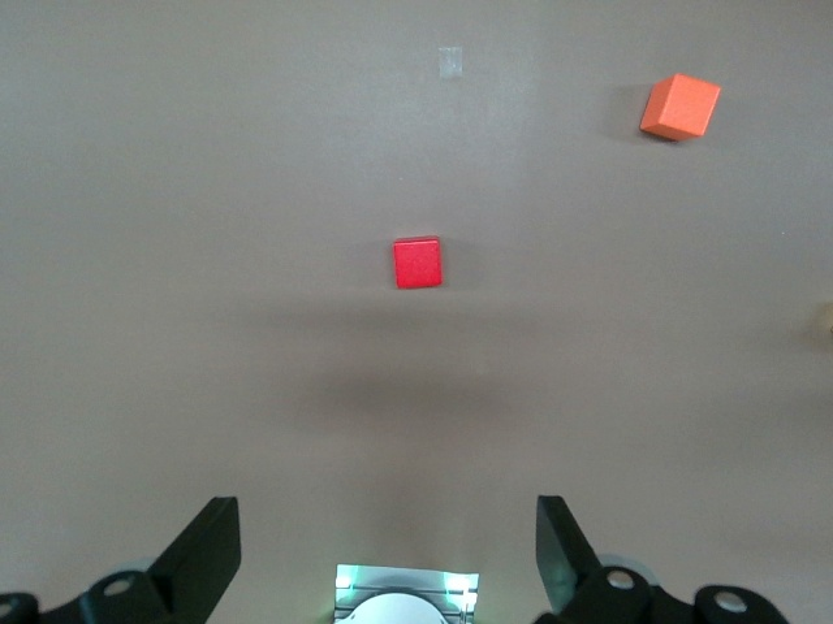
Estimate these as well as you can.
- To touch the orange-red cube seen at (681, 103) and then the red block seen at (418, 263), should the gripper travel to the left or right?
- left
- Which sideways nudge to the orange-red cube seen at (681, 103) is the risky one with the red block seen at (418, 263) nearby, left or right from the camera's view?
- left
- Calling sorted(objects, key=lambda o: o.y) on pixel coordinates with y pointing down, which is last, the red block seen at (418, 263) or the orange-red cube seen at (681, 103)?
- the red block
